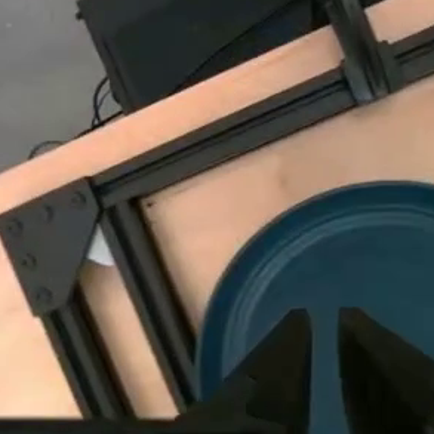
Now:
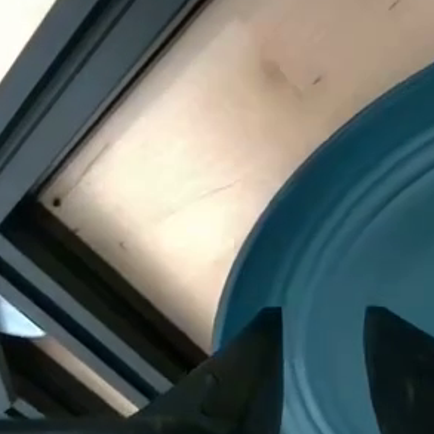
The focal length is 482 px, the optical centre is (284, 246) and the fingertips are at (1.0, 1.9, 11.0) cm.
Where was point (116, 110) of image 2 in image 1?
[203, 173]
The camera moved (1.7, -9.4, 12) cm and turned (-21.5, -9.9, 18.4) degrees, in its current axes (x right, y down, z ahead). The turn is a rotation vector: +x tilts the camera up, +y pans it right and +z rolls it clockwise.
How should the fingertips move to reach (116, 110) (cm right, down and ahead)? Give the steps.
Match in image 1: (203, 173)
Lens distortion: small
With the camera's turn undone = (203, 173) rotated by (21.5, 9.9, -18.4) degrees = (229, -6)
Parallax in y = -6 - 110 = -116 px
Pixels from centre = -6 - 246 = -252 px
Depth = (focal length · move down - pixels from centre · move ahead) / parallax = (482 · (-9.4) - (-252) · 12) / (-116) = (-4530.8 - (-3024)) / (-116) = -1506.8 / (-116) = 13.0 cm
Right of the camera = (x - centre x) · depth / focal length = (116 - 284) · 13.0 / 482 = -4.5 cm
Down from the camera = (y - centre y) · depth / focal length = (110 - 246) · 13.0 / 482 = -3.7 cm
From the fingertips = (right, down, depth) - fingertips = (-4.5, -3.7, 13.0) - (1.0, 1.9, 11.0) = (-5.5, -5.6, 2.0) cm
Would closing now pinch that exact spot? no
